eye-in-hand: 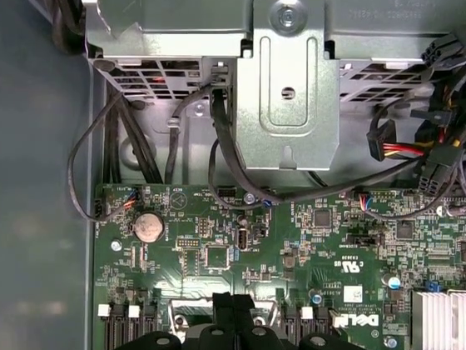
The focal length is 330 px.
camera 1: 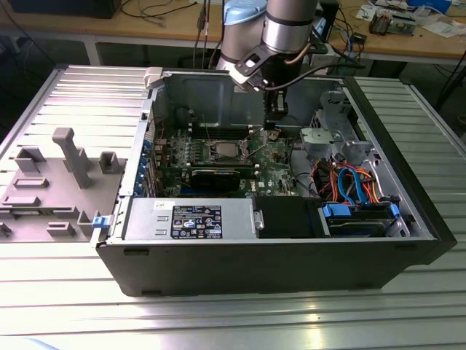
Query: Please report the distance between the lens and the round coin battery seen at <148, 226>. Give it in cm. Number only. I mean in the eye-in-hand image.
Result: 22.9
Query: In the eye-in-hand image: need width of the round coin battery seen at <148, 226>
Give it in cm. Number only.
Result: 2.2
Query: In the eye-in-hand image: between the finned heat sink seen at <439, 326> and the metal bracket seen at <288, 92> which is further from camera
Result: finned heat sink
